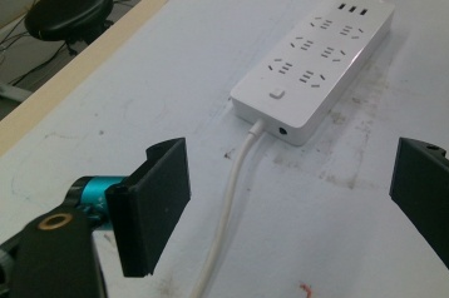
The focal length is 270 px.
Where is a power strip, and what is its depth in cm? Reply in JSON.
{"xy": [289, 90], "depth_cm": 26.2}
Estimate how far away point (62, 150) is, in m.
0.294
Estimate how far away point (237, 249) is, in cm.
21.1
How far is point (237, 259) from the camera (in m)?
0.206
